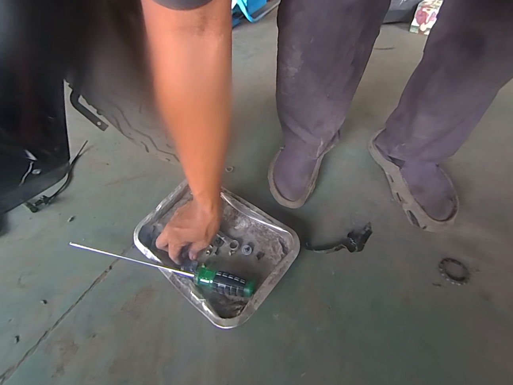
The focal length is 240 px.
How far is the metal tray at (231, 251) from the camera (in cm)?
47.4
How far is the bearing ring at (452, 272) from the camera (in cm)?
41.7
